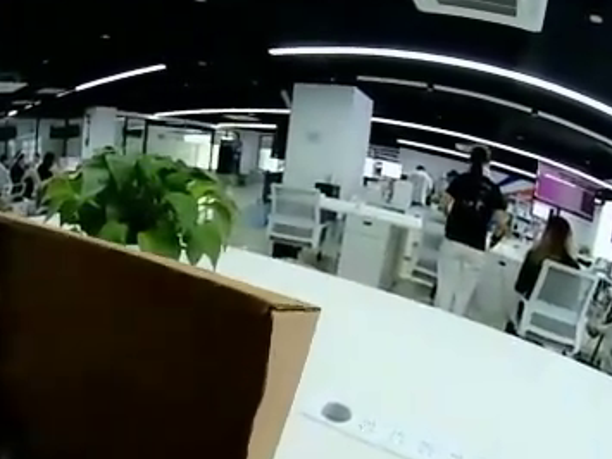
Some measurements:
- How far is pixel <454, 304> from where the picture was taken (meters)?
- 2.649 meters.
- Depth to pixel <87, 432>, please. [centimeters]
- 16.2 centimeters.
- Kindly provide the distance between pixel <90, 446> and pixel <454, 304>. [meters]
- 2.836 meters.
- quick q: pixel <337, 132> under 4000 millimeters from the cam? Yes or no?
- No.
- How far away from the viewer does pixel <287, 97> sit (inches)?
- 226.1 inches.
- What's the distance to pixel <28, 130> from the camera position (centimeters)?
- 491.0 centimeters.
